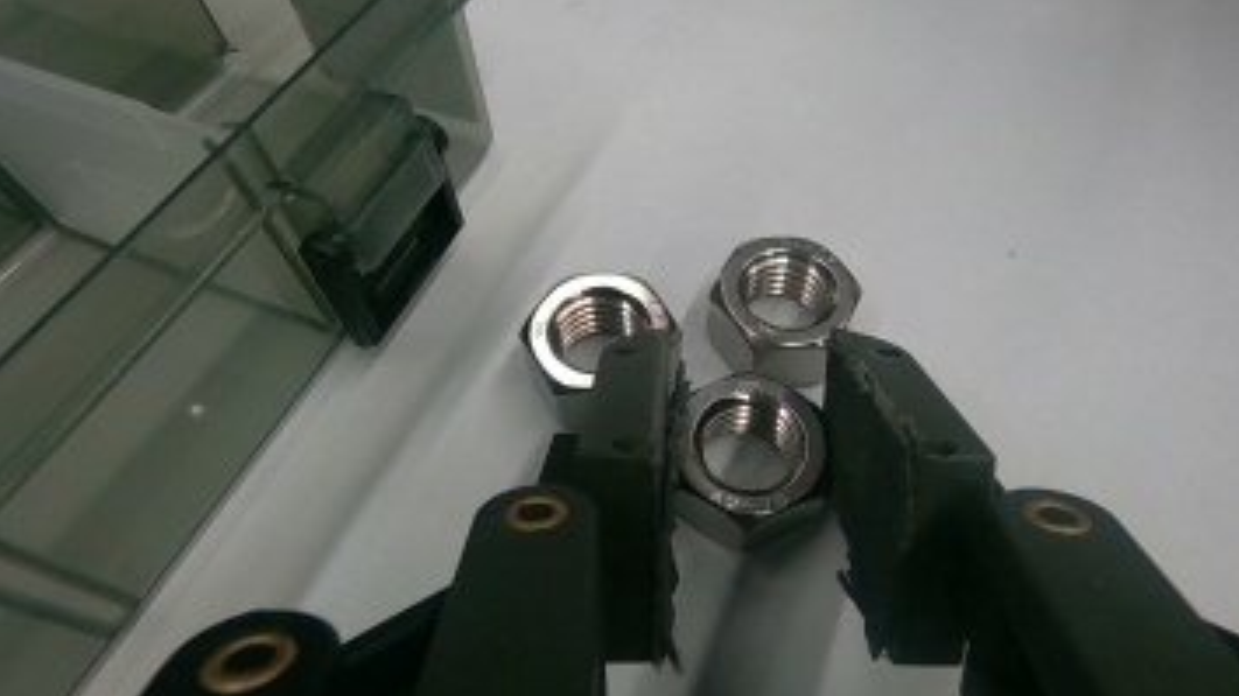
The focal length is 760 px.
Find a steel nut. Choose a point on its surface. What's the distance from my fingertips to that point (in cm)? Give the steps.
Where the fingertips would meet: at (747, 397), depth: about 11.4 cm
Steel nut: at (607, 306), depth: about 10.7 cm
Ahead = object depth - fingertip depth = 10.7 - 11.4 = -0.7 cm
Right of the fingertips: about -2.0 cm
Down from the fingertips: about -1.3 cm
Distance = sqrt(ahead^2 + right^2 + down^2) = sqrt((-0.7)^2 + (-2.0)^2 + (-1.3)^2) = 2.5 cm
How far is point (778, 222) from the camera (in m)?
0.14
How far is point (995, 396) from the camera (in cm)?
12.1
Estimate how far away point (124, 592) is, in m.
0.10
